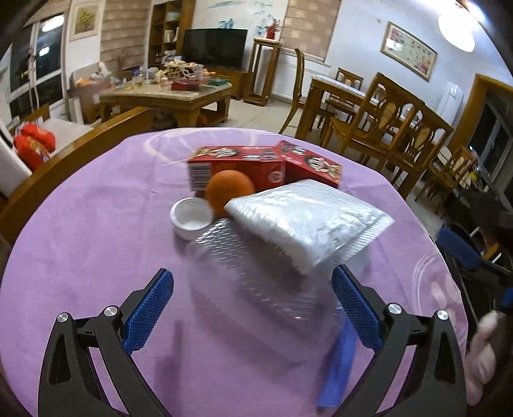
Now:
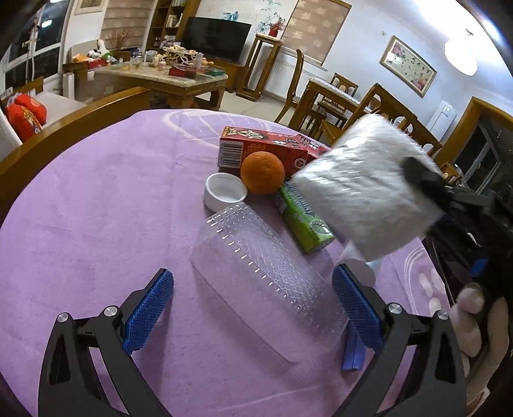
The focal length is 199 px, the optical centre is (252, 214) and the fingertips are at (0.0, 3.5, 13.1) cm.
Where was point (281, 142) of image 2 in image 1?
[255, 156]
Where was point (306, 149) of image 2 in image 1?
[284, 159]
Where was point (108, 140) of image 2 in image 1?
[92, 174]
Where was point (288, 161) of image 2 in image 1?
[260, 176]
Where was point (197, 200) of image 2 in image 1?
[168, 227]
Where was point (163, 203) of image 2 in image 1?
[136, 233]
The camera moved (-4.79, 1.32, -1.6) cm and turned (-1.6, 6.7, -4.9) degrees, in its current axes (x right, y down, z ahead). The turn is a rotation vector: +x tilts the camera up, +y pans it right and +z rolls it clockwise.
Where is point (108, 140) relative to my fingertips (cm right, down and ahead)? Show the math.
Same point in image 1: (92, 174)
Lens distortion: too large to triangulate
Depth by eye ≈ 18.5 cm
Right of the camera ≈ -17.9 cm
Down from the camera ≈ -9.2 cm
Offset = (right, down, depth) − fingertips = (-17.9, -9.2, 18.5) − (0.0, 3.5, 13.1) = (-17.9, -12.7, 5.4) cm
If I closed now, would that point be between the fingertips? no
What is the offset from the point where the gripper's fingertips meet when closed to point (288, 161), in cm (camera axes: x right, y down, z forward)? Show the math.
Same point in image 1: (260, 176)
Lens distortion: small
Corrected for the turn = (260, 176) rotated by (1.6, -6.7, 4.9) degrees = (240, 170)
Disparity in x = 240 − 288 = -48 px
Pixels from centre = 240 − 252 = -12 px
Depth = (focal length × move right − pixels from centre × move ahead) / disparity = (199 × (-4.79) − (-12) × (-1.6)) / (-48) = (-953.21 − 19.2) / (-48) = -972.41 / (-48) = 20.3 cm
Right of the camera ≈ 3.7 cm
Down from the camera ≈ -5.6 cm
Offset = (right, down, depth) − fingertips = (3.7, -5.6, 20.3) − (0.0, 3.5, 13.1) = (3.7, -9.1, 7.2) cm
If I closed now, would that point be between the fingertips? no
